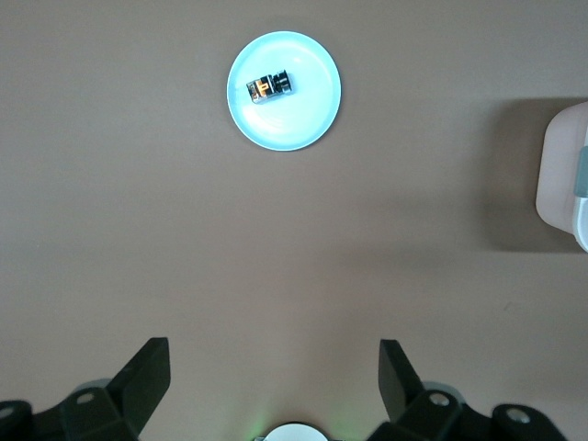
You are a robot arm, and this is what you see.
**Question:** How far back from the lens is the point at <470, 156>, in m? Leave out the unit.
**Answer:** 0.597

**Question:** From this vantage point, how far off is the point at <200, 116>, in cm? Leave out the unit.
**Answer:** 60.7

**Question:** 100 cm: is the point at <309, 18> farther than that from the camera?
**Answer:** no

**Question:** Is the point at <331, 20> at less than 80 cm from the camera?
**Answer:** yes

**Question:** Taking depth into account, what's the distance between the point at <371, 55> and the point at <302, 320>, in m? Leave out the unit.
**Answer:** 0.477

